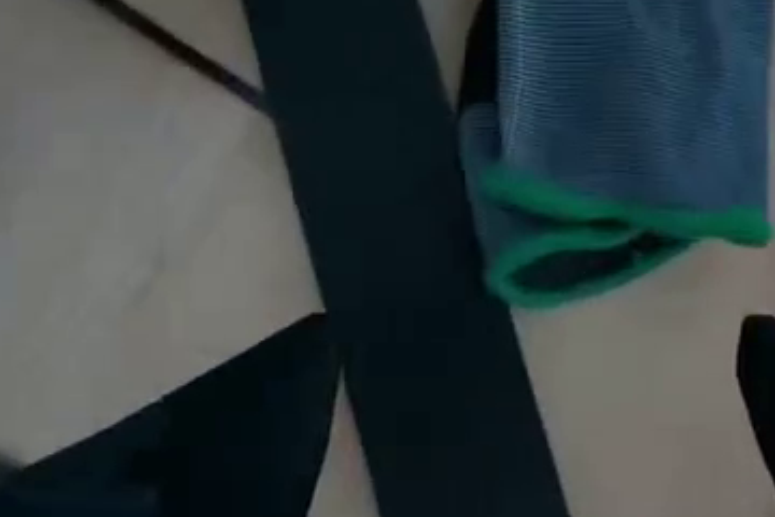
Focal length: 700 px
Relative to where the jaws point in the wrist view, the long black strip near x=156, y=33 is 1.3 inches up.
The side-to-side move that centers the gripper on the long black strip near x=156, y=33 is 4.3 inches left.
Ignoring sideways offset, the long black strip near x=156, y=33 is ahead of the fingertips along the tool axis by 5.0 inches.
